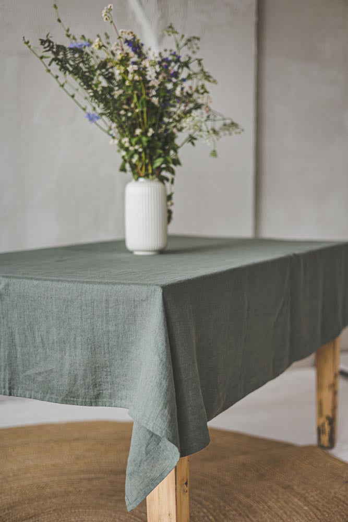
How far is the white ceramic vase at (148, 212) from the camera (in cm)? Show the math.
Opposite edges: (145, 179), (145, 255)
Real size ≈ 24.5 cm
Size in pixels = 255 - 179 = 76 px
Focal length ≈ 540 px
Distance = focal length * real size / size in pixels = 540 * 24.5 / 76 = 174.1 cm
